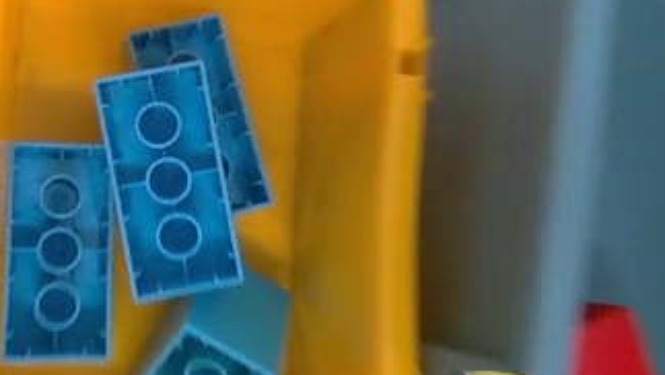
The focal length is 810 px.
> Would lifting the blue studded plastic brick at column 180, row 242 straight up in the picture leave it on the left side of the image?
yes
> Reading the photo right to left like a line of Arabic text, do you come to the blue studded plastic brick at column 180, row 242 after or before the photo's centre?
after
